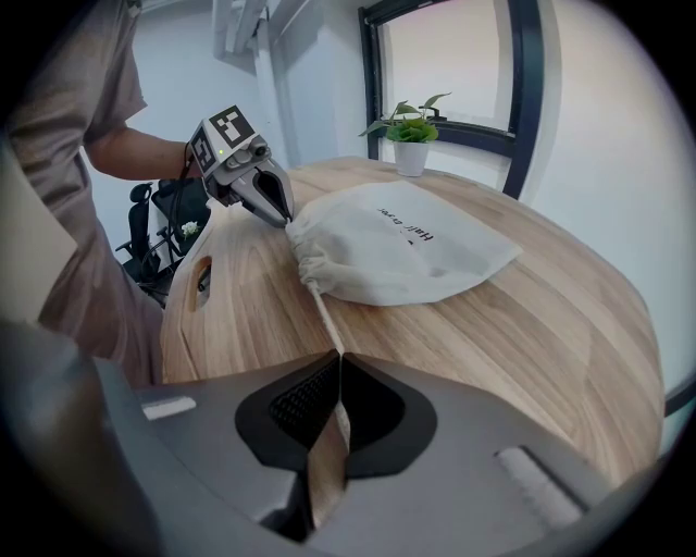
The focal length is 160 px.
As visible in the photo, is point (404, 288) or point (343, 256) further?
point (343, 256)

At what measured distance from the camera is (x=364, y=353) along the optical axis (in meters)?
0.114

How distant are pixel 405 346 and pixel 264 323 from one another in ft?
0.397

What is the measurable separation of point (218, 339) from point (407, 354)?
167 millimetres

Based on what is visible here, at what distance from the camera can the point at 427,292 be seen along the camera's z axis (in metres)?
0.144

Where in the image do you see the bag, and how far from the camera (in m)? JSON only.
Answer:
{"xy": [402, 245], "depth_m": 0.176}

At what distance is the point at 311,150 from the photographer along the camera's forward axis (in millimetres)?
1145

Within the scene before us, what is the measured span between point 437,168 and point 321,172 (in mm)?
669

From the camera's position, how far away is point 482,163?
56.0 cm

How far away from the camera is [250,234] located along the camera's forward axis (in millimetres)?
259

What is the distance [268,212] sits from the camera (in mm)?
226

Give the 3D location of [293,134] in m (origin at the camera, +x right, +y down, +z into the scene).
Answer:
(-0.530, -1.313, 1.218)

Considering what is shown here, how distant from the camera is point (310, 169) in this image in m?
0.620

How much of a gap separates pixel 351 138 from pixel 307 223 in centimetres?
104.9

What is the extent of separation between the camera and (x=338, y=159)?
2.448ft

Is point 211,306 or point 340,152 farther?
point 340,152

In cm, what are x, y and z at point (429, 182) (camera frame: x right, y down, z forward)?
(21.4, -25.2, 38.8)

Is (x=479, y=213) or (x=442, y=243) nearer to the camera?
(x=442, y=243)
